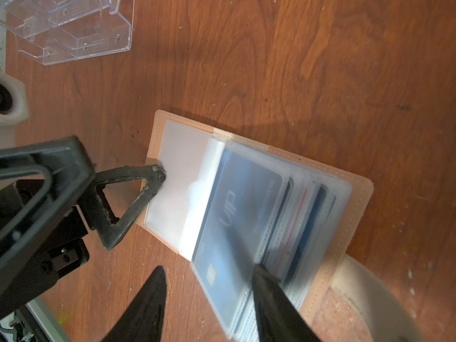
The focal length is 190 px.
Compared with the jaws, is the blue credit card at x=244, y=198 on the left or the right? right
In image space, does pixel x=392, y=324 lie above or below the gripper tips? below
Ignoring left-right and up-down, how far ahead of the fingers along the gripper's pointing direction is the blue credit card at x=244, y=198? 31 mm
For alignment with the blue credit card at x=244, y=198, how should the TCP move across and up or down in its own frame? right: 19 mm and up: 22 mm
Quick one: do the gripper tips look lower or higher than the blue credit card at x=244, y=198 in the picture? lower
